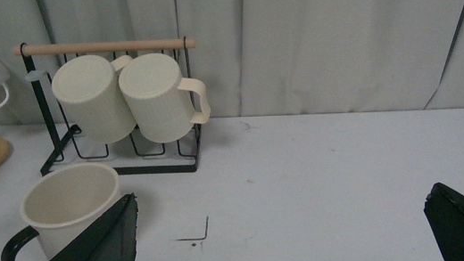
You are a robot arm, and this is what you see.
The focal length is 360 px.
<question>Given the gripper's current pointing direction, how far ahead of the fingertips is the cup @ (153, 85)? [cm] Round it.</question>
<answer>30 cm</answer>
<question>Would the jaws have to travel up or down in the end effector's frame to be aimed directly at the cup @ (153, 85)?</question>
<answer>down</answer>
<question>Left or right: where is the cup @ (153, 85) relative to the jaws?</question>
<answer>left</answer>
